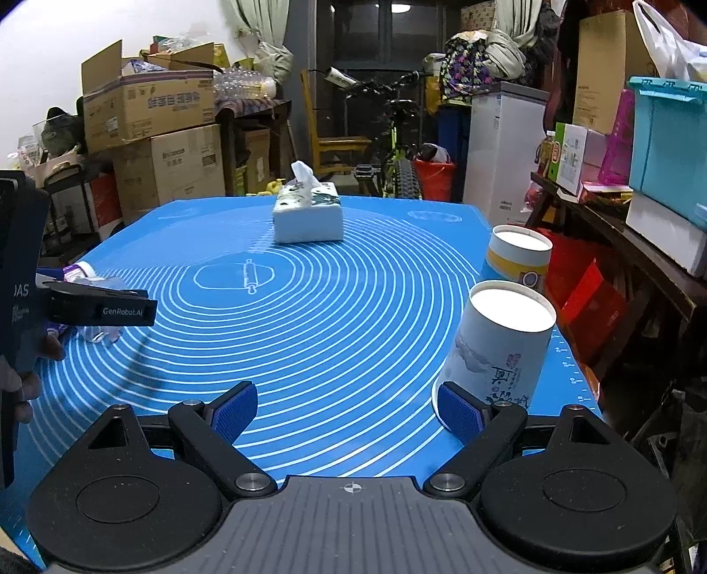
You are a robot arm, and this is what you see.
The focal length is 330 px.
How far is the white cup seen at (499, 353) from where the picture was taken? A rough figure will do. Reply in plain English.
It's about 6 in away.
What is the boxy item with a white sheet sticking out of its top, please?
A tissue box.
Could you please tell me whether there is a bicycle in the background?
Yes, there is a bicycle in the background.
am i right that the yellow-banded cup seen at (517, 261) is further from camera than the point at (474, 105)
No
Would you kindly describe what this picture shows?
A black gripper with blue pads faces a blue surface with white curved lines, holding paper cups and a tissue box, in a cluttered room with cardboard boxes.
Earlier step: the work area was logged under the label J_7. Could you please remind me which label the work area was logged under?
J_7
Less than 90 in between the lens and the point at (100, 240)?
Yes
